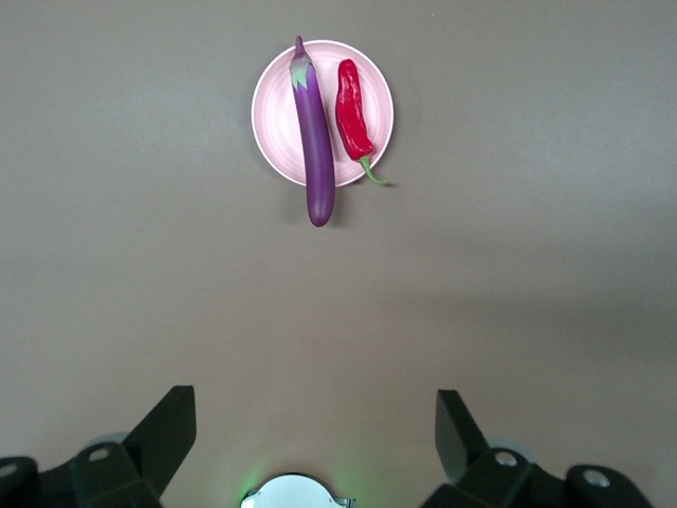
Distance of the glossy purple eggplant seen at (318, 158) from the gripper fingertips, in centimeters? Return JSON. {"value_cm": 43.1}
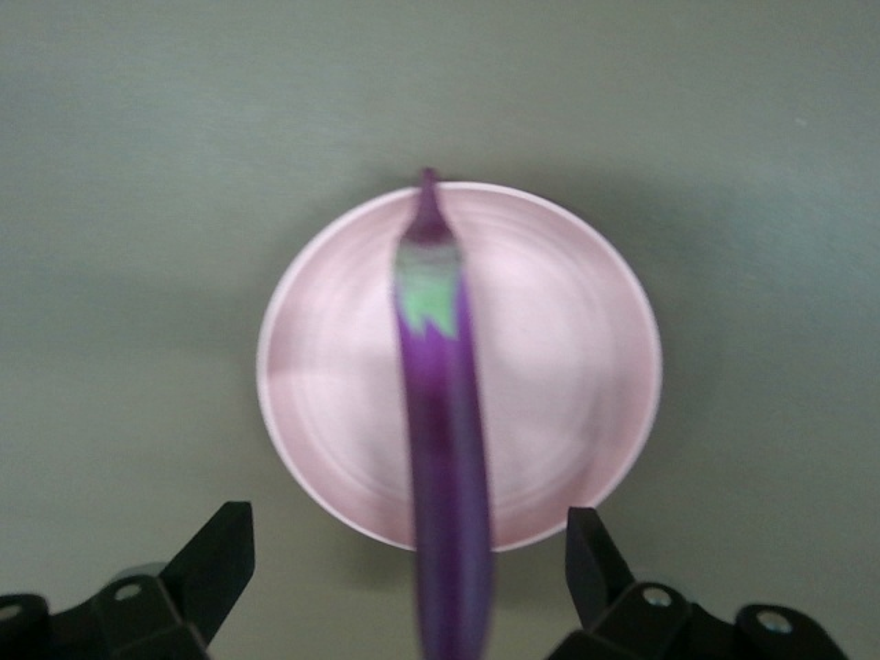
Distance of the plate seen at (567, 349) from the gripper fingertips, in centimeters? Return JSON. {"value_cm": 14.7}
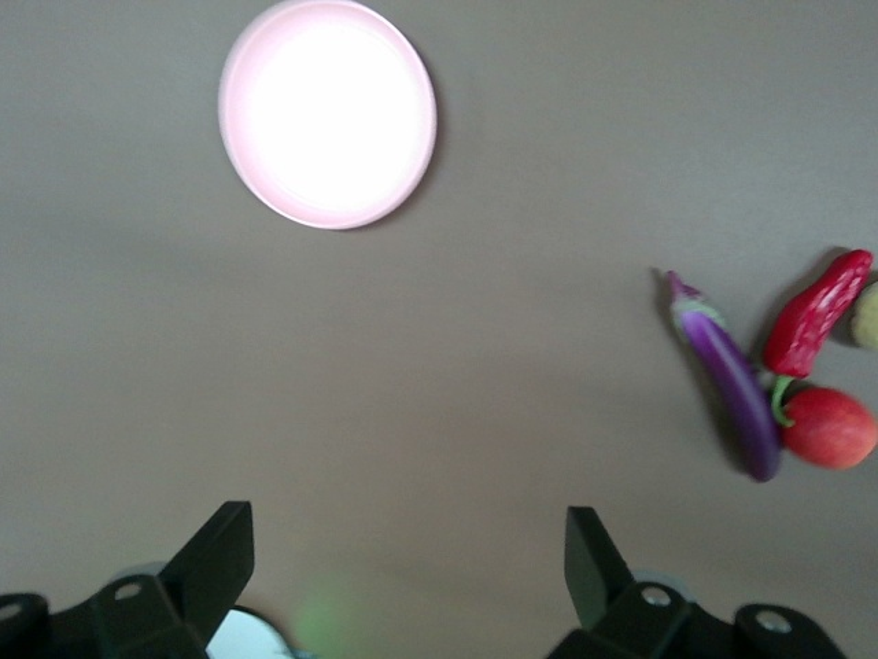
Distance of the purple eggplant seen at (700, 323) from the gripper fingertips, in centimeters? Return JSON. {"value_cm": 42.6}
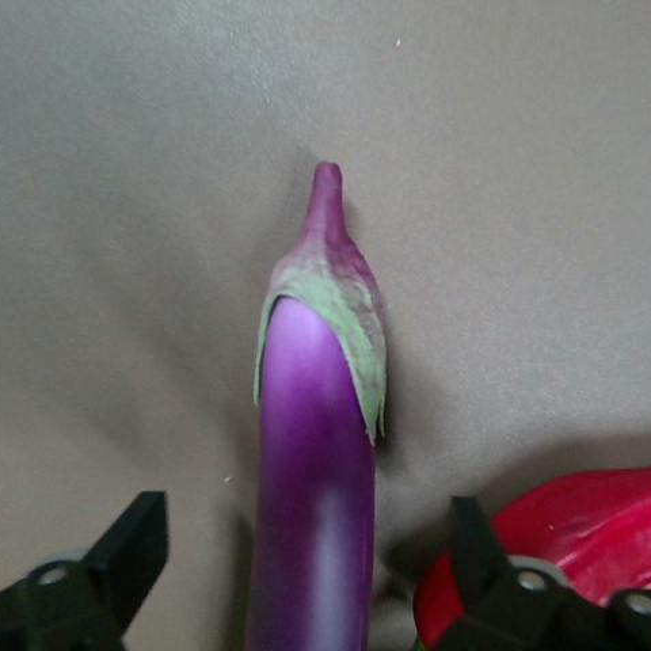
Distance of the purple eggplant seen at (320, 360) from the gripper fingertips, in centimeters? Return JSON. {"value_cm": 6.0}
